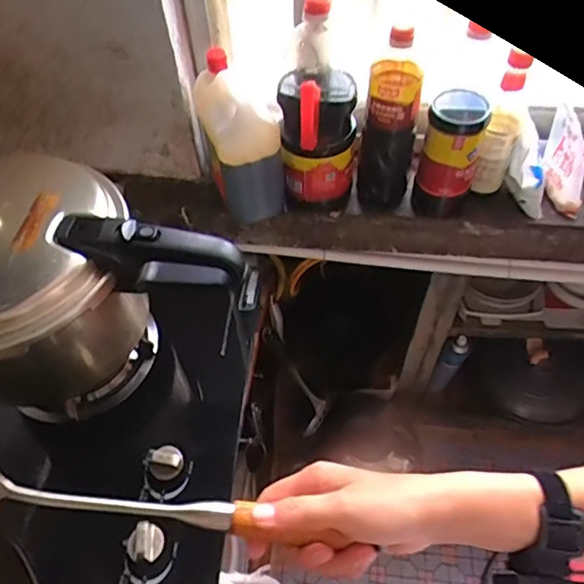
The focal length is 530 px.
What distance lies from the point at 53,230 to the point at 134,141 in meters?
0.343

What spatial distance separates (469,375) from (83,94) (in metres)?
1.054

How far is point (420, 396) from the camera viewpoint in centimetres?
140.3

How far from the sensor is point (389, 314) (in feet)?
3.909

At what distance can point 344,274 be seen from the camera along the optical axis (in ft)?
3.605

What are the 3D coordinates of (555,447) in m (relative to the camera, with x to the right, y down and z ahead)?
(0.682, 0.403, 1.385)

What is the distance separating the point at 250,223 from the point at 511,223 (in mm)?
400

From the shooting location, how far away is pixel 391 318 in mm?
1203

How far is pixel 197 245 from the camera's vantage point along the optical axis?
52.9 centimetres

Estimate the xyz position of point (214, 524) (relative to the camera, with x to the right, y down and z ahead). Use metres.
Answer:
(-0.057, 0.171, 0.393)

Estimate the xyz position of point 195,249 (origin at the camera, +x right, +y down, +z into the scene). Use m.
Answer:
(-0.095, -0.042, 0.527)

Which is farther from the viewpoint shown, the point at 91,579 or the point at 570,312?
the point at 570,312

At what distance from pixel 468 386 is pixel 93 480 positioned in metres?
0.911

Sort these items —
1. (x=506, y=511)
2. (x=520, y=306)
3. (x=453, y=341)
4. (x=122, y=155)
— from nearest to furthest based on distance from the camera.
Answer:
(x=506, y=511), (x=122, y=155), (x=520, y=306), (x=453, y=341)

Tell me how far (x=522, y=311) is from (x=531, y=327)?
47mm

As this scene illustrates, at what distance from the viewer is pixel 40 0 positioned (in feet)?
2.201

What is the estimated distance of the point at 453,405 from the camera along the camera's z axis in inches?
55.21

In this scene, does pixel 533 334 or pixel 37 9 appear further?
pixel 533 334

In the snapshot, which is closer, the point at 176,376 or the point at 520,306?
the point at 176,376

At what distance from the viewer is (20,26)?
0.701 meters

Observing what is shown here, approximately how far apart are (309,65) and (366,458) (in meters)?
1.056

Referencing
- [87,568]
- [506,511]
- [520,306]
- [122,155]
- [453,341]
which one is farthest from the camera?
[453,341]

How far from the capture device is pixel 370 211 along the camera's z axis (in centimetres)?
85.3
